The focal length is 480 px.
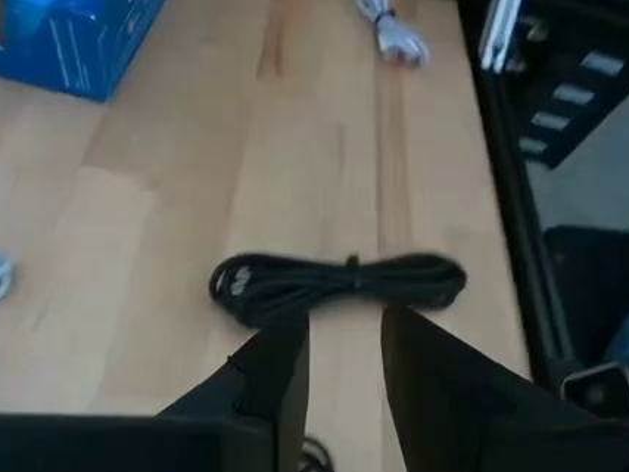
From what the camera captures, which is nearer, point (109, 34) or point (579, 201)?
point (109, 34)

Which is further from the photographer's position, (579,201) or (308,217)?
(579,201)

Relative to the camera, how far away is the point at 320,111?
0.38 m

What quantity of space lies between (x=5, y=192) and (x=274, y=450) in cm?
27.2

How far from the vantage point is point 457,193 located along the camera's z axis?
14.43 inches

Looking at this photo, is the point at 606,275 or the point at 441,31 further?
the point at 606,275

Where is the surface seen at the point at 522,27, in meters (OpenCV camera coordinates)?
(0.241, -0.242, 0.564)

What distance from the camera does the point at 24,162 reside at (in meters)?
0.28

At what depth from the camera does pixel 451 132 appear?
408 mm

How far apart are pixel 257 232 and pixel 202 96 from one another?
0.12 meters

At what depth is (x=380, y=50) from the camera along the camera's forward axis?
44.9 centimetres

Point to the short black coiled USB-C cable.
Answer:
[336, 282]

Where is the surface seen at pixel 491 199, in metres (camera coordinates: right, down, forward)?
(0.136, -0.028, 0.373)

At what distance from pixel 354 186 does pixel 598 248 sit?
50.3 cm

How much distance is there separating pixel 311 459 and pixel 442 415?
18.0 centimetres

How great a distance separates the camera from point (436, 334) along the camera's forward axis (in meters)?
0.09

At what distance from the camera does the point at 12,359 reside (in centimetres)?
22.2

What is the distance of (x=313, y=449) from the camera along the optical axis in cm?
23.4
